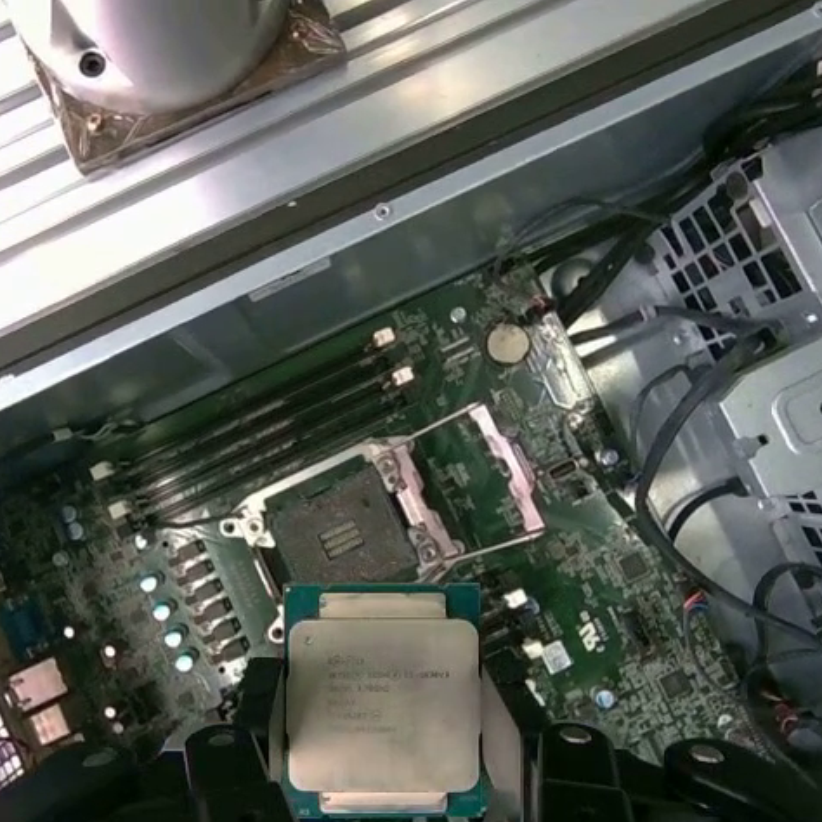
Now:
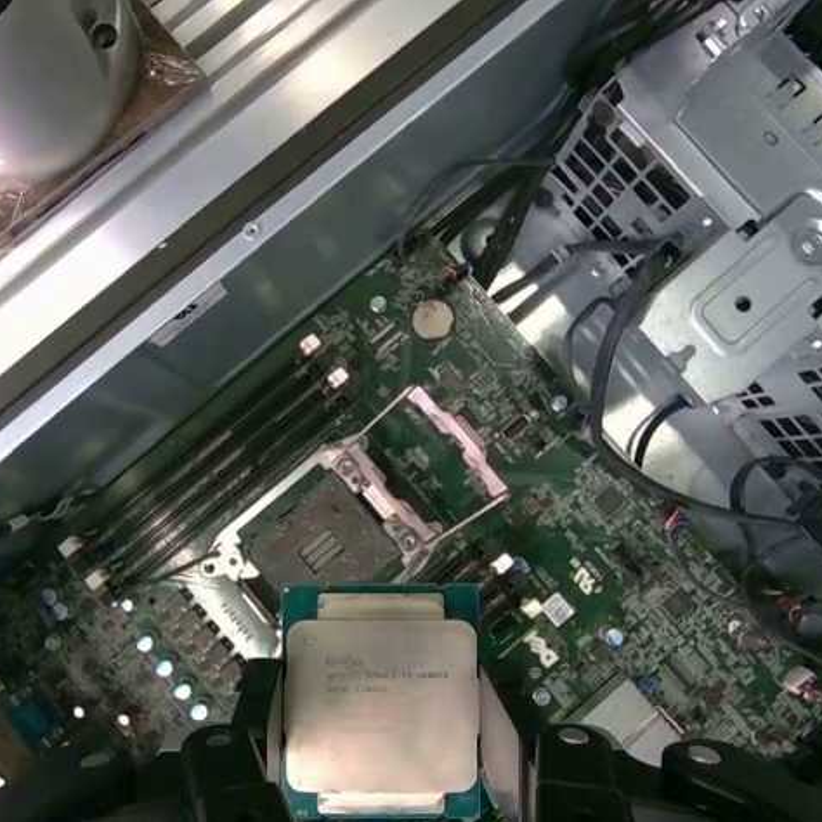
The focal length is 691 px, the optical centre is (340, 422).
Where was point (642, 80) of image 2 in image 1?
[786, 163]
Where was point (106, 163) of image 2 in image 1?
[227, 111]
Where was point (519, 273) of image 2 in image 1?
[601, 321]
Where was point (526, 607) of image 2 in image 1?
[527, 647]
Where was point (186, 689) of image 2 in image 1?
[176, 637]
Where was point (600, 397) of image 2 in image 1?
[656, 462]
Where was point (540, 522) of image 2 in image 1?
[561, 569]
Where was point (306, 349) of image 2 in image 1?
[379, 340]
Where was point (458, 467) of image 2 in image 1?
[495, 493]
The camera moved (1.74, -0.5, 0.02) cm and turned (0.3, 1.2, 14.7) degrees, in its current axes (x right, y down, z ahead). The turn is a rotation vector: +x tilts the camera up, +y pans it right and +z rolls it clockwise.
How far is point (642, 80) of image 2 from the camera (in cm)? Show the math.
In image 1: (786, 163)
Lens distortion: small
With the camera's turn undone = (786, 163) rotated by (-0.3, -1.2, -14.7) degrees = (687, 69)
Parallax in x = 687 − 642 = 45 px
Pixels from centre = 687 − 340 = 347 px
Depth = (focal length × move right − pixels from centre × move ahead) / parallax = (691 × 1.74 − 347 × 0.02) / 45 = (1202.34 − 6.94) / 45 = 1195.4 / 45 = 26.6 cm
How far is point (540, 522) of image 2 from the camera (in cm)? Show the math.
In image 1: (561, 569)
Lens distortion: small
With the camera's turn undone = (561, 569) rotated by (-0.3, -1.2, -14.7) degrees = (576, 513)
Parallax in x = 576 − 540 = 36 px
Pixels from centre = 576 − 340 = 236 px
Depth = (focal length × move right − pixels from centre × move ahead) / parallax = (691 × 1.74 − 236 × 0.02) / 36 = (1202.34 − 4.72) / 36 = 1197.62 / 36 = 33.3 cm
